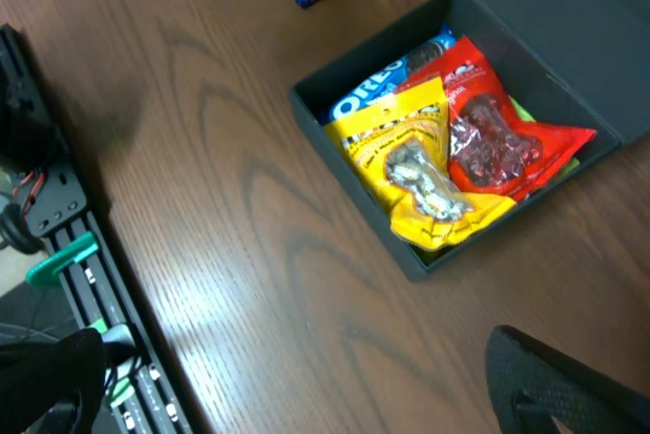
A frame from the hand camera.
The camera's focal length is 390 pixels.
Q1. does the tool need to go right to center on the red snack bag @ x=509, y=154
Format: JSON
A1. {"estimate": true}

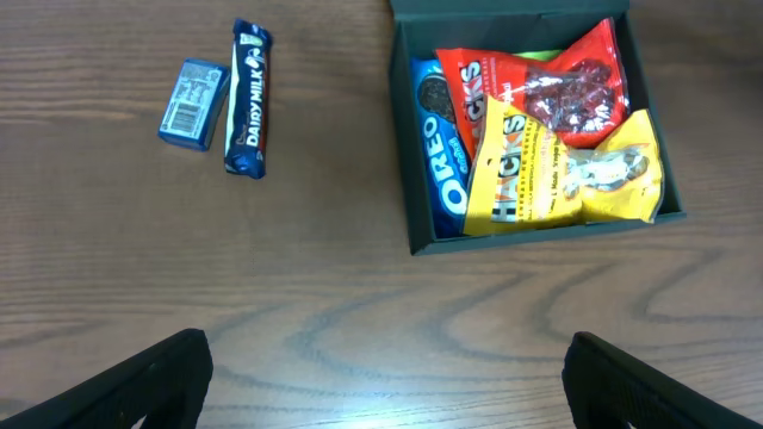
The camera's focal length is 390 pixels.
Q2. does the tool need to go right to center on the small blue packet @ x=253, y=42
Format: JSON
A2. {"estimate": false}

